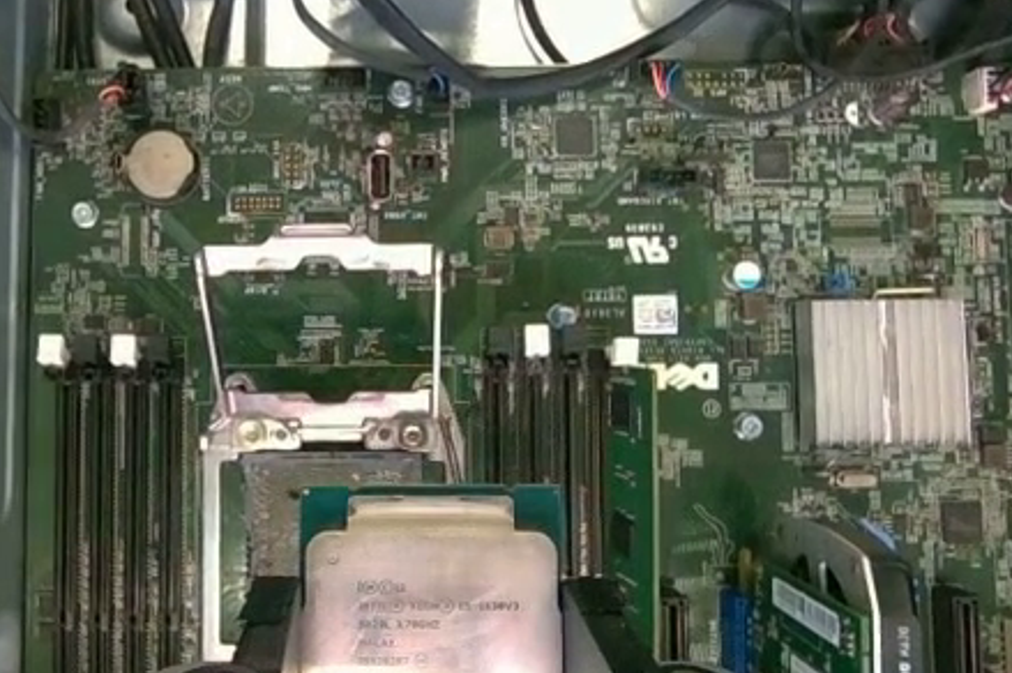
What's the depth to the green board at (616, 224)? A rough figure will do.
The green board at (616, 224) sits about 0.27 metres away.

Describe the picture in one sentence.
A gripper holds a processor over a green Dell computer motherboard with an open CPU socket, memory slots, a coin battery and a ribbed heatsink.

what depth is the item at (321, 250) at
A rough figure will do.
Roughly 0.22 metres from the viewpoint.

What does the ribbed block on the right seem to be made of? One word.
Metal

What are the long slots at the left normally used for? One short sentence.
They hold a computer's memory modules.

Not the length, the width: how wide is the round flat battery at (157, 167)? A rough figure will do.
Maybe 0.02 metres.

